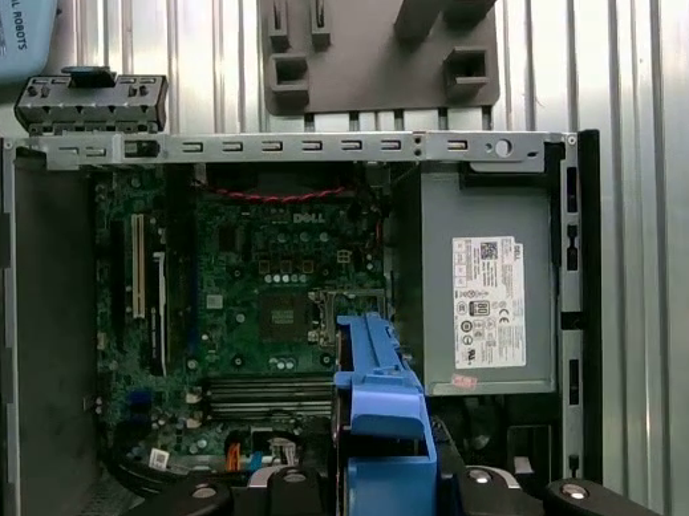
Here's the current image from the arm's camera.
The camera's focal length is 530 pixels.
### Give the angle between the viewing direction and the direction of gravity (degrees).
about 4 deg

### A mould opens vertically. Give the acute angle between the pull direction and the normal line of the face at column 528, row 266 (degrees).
about 3 deg

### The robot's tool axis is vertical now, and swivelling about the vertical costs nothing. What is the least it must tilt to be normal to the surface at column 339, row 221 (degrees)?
about 2 deg

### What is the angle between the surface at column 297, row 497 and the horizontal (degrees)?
about 88 deg

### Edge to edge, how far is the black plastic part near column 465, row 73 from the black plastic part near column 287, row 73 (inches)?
about 5 inches

